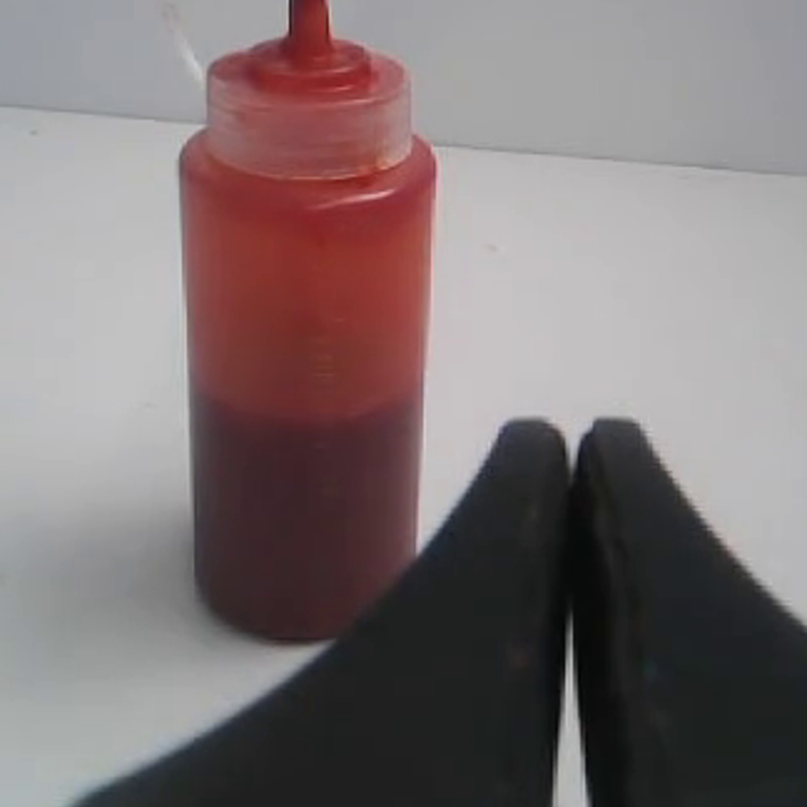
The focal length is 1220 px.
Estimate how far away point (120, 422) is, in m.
0.470
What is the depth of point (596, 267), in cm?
62.0
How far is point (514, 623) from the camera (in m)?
0.079
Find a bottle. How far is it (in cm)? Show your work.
Position in the image: (307, 173)
Edges: (185, 287), (427, 287)
Span in the image = 427 - 185 = 242 px
Real span ≈ 6.6 cm
Depth = focal length * real span / span in the image = 1220 * 6.6 / 242 = 33.3 cm
